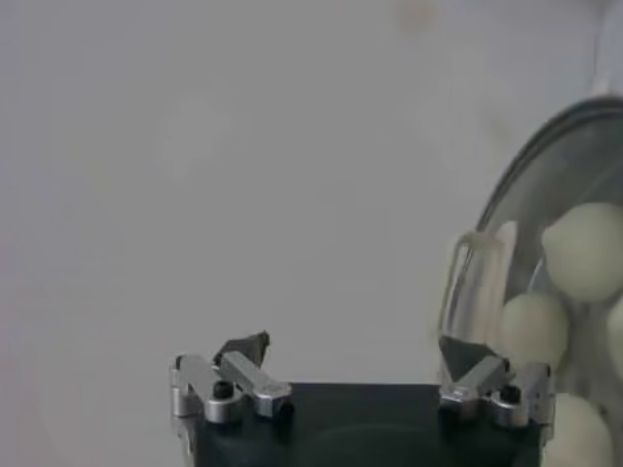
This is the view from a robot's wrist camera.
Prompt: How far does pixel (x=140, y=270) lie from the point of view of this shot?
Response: Approx. 587 millimeters.

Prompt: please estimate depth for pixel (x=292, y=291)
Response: Approx. 598 millimeters.

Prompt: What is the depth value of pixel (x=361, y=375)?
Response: Approx. 579 millimeters.

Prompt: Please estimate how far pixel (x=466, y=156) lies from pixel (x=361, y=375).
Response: Approx. 349 millimeters.

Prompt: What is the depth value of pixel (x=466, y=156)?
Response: Approx. 636 millimeters.

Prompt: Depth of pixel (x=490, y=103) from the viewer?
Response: Approx. 657 millimeters.

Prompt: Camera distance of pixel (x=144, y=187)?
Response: Approx. 613 millimeters.

